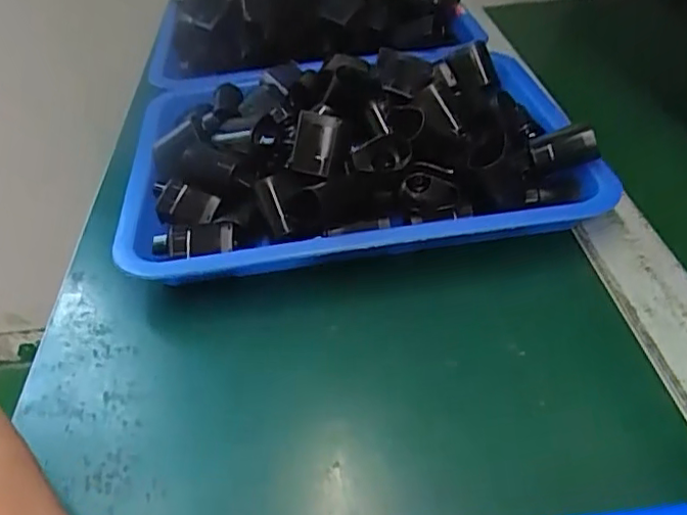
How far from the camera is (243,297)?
0.39 meters

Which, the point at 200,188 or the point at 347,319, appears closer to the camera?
the point at 347,319

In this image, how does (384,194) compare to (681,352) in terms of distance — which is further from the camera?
(384,194)

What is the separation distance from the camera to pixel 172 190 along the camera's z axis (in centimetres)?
43.7

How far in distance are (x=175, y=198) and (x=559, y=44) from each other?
2.442 feet

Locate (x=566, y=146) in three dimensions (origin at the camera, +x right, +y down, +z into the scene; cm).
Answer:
(15.2, -7.6, 42.0)

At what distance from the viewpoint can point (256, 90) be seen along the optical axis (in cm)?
51.7

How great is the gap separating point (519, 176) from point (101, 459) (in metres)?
0.32

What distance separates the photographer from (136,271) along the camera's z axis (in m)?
0.38

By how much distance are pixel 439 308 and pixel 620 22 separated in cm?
76.9

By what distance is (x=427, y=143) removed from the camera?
42.0cm

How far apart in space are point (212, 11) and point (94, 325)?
343 millimetres

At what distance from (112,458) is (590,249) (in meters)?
0.31

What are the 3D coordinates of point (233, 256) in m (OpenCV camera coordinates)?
(-0.067, 0.000, 0.374)

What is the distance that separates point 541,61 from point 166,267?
2.622ft

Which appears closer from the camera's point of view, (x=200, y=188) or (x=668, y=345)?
(x=668, y=345)

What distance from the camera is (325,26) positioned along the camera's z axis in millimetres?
578

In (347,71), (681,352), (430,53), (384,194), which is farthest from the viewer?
(430,53)

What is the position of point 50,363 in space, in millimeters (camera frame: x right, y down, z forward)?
(-172, 62, 361)

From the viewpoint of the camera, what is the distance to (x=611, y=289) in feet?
1.23

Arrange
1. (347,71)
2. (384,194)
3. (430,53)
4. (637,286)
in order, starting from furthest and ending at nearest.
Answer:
(430,53) > (347,71) > (384,194) > (637,286)

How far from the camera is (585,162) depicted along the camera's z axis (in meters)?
0.42

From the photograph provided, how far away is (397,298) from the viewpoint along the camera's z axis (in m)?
0.39
